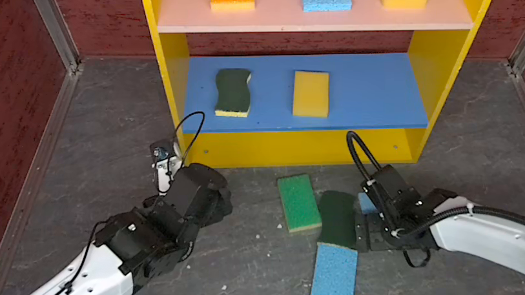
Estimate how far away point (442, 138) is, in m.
1.092
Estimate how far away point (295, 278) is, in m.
0.879
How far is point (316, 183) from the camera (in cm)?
100.8
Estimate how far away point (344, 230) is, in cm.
92.9
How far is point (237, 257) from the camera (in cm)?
90.8
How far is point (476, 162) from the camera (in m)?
1.043
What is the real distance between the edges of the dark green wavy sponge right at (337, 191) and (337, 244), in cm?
11.2
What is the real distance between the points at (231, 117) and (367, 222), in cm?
33.0
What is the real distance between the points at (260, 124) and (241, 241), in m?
0.236
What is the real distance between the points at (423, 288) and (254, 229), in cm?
33.8
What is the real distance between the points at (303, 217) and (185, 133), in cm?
29.0
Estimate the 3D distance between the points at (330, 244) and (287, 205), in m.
0.117
